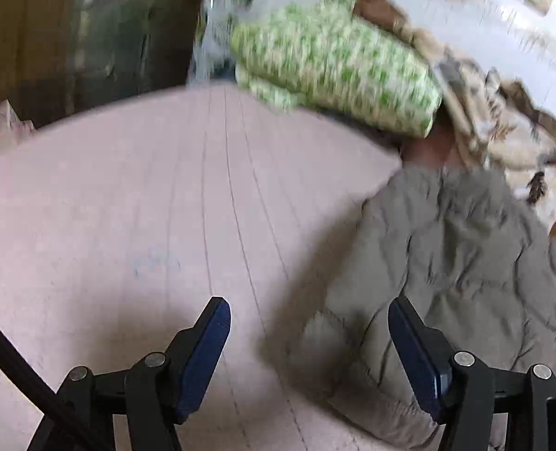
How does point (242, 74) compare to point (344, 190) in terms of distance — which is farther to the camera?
point (242, 74)

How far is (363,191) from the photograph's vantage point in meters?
0.419

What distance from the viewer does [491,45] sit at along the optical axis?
1.870 ft

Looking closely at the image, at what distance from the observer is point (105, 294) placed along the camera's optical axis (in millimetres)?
180

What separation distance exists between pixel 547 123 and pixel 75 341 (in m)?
0.953

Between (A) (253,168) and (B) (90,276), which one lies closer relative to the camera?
(B) (90,276)

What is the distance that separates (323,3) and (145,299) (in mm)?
848

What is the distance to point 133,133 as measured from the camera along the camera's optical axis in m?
0.388

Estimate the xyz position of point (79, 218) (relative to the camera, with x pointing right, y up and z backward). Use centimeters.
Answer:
(-19.0, 0.7, -22.7)

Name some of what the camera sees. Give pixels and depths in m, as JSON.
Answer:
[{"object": "grey quilted jacket", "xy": [476, 302], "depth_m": 0.154}, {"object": "pink bed cover", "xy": [126, 218], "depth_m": 0.246}]

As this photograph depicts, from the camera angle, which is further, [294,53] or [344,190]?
[294,53]

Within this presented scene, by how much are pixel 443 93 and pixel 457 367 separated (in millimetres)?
593

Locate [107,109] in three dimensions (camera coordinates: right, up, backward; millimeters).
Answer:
(-328, 215, -444)

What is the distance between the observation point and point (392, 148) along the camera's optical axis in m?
0.640

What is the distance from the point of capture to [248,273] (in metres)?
0.235

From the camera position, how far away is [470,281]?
167 millimetres

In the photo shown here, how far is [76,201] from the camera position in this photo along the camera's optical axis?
24.1cm

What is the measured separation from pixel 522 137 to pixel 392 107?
359mm
